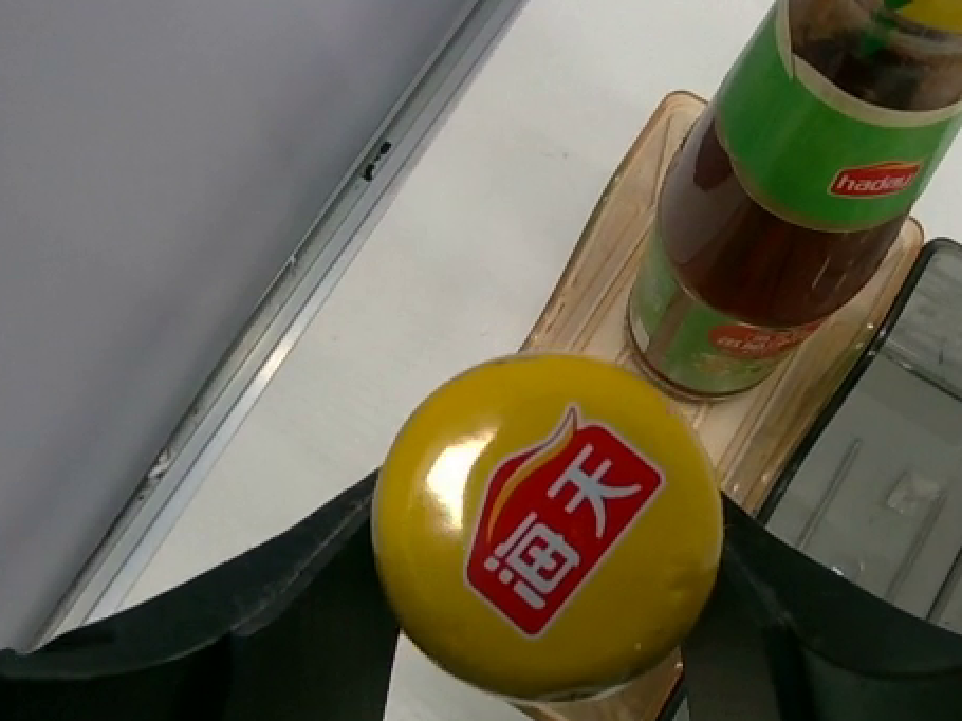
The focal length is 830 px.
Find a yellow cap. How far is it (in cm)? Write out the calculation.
Position in the image: (550, 506)
Opposite edges: (373, 527), (719, 527)
Span in pixels = 719 - 373 = 346 px
Actual span: about 4.3 cm
Distance = focal length * actual span / span in pixels = 830 * 4.3 / 346 = 10.3 cm
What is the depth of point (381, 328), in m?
0.280
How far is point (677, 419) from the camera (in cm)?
10.5
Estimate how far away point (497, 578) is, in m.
0.097
